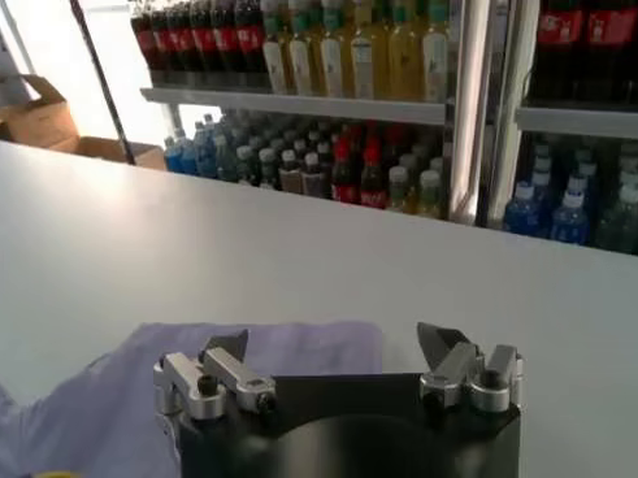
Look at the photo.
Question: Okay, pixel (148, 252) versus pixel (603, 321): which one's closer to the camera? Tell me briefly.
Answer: Looks like pixel (603, 321).

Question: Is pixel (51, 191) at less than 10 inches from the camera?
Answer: No.

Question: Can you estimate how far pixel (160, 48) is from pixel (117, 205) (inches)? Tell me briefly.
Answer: Around 32 inches, point to point.

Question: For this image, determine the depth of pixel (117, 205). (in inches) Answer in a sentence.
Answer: It's 17 inches away.

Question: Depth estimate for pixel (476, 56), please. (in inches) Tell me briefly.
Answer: 25 inches or so.

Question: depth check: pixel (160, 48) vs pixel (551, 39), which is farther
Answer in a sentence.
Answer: My answer is pixel (160, 48).

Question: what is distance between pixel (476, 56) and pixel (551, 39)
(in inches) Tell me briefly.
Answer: Straight line: 5 inches.

